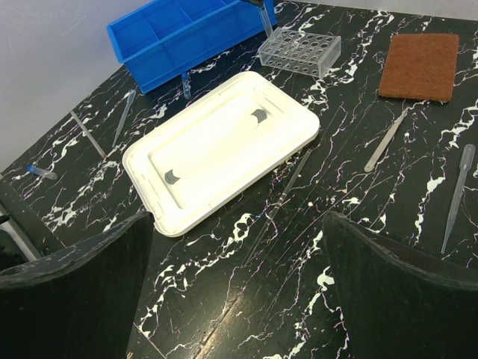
How much further along its pointing direction must the tool tip go to reach the level of the white tray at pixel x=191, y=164?
1. 25.3 centimetres 2. 12.9 centimetres
1. 25.3 centimetres
is the gripper right of the white tray
1. Yes 2. No
1. Yes
